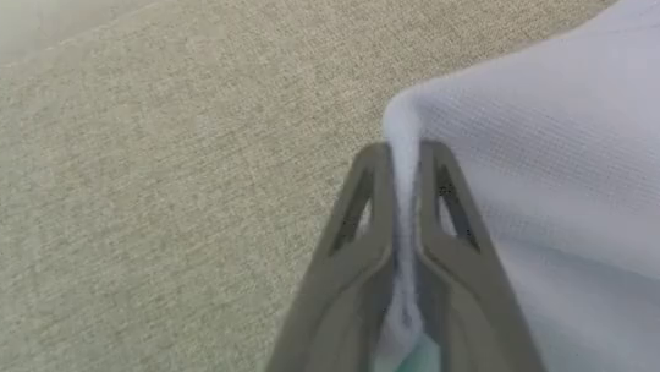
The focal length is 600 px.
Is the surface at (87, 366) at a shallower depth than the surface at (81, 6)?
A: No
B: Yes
B
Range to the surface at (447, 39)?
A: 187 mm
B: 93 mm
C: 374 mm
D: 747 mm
A
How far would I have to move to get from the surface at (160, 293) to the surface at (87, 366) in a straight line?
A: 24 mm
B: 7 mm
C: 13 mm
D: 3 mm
A
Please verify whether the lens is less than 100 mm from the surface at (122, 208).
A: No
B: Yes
A
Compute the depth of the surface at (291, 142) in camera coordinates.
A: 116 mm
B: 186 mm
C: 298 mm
B
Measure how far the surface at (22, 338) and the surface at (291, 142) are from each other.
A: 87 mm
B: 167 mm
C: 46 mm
A
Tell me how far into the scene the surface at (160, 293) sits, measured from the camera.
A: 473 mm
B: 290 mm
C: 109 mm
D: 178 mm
D
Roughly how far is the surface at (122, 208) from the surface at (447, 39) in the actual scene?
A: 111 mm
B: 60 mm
A
